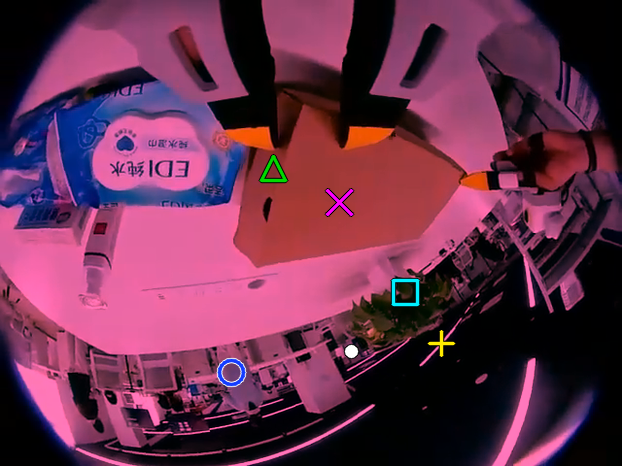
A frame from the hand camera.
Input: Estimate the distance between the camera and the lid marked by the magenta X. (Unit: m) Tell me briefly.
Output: 0.161 m from the camera.
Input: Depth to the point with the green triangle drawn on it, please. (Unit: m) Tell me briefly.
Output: Estimated at 0.125 m.
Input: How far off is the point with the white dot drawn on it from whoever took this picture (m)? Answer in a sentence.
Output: The camera is 5.236 m from the point with the white dot drawn on it.
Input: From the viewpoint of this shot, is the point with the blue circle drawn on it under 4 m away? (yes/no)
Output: yes
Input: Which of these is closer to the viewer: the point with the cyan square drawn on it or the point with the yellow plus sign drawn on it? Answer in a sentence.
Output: The point with the cyan square drawn on it is nearer the lens.
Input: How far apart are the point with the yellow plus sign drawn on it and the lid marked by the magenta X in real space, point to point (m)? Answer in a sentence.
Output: I'd say 6.176 m.
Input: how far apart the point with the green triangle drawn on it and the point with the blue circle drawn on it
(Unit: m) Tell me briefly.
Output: ~2.645 m
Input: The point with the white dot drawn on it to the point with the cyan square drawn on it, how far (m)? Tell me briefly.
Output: About 5.783 m apart.
